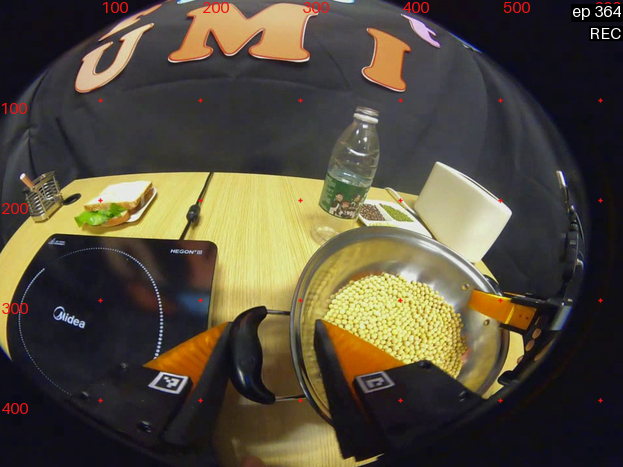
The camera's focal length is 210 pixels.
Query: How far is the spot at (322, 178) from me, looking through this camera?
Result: 56.5 cm
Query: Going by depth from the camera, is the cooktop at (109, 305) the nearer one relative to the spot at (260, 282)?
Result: yes
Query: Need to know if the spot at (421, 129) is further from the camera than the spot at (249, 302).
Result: yes
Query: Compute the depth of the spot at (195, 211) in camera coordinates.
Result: 27.5 cm
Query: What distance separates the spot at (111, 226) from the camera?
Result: 22.0 cm
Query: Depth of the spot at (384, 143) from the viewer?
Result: 52.7 cm
